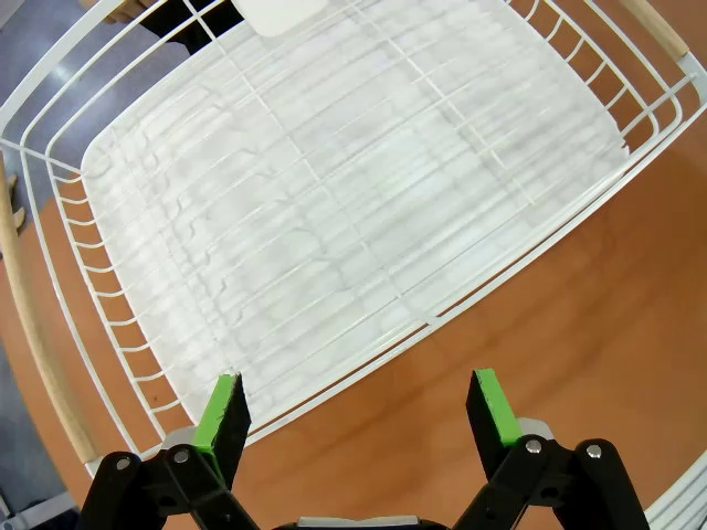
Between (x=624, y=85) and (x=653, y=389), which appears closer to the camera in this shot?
(x=653, y=389)

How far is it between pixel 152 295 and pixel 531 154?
335 mm

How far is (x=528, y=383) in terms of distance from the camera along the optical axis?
0.270m

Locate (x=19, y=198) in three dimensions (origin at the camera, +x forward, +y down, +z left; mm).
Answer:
(1132, -280, 1273)

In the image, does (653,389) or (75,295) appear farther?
(75,295)

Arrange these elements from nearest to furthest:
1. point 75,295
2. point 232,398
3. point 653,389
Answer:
1. point 232,398
2. point 653,389
3. point 75,295

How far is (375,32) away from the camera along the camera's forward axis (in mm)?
316

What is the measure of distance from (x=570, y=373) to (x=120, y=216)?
40.8 cm

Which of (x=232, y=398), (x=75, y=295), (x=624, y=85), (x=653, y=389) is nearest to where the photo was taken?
(x=232, y=398)

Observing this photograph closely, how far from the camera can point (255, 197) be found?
312 mm

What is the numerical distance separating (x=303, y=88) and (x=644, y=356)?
0.364 meters

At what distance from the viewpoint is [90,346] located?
0.323 meters

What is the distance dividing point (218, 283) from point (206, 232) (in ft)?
0.145

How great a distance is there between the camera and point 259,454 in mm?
291

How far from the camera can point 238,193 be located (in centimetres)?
31.5

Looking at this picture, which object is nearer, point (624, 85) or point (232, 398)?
point (232, 398)

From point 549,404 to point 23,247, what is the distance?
55.1 cm

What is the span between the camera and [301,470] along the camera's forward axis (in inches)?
11.18

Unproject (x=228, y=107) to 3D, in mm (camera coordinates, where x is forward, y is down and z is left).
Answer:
(326, -146, 111)

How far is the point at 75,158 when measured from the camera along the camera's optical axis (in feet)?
4.264

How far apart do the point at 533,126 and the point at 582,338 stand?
0.568 feet

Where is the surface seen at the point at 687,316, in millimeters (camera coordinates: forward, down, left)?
(256, 39, -288)

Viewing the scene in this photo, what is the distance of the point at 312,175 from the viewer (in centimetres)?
30.8
